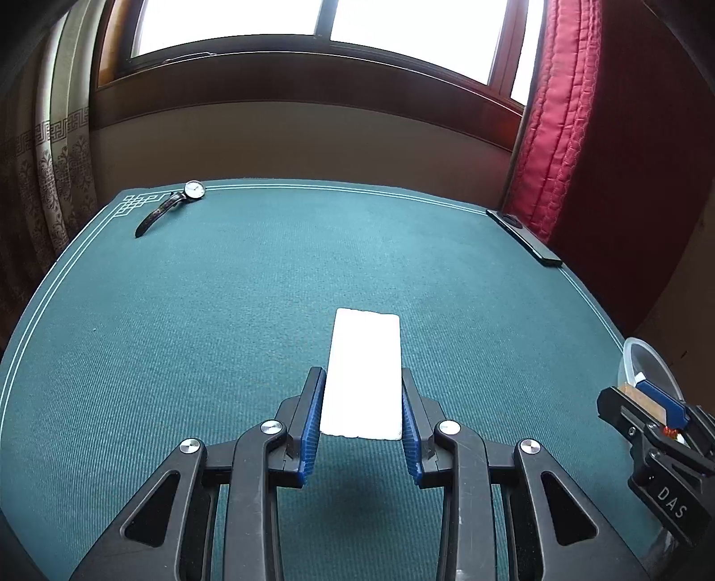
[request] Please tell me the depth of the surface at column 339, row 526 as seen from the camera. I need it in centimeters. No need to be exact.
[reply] approx. 10 cm
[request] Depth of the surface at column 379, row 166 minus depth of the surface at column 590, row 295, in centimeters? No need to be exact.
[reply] approx. 20 cm
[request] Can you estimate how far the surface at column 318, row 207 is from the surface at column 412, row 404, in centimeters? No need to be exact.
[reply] approx. 29 cm
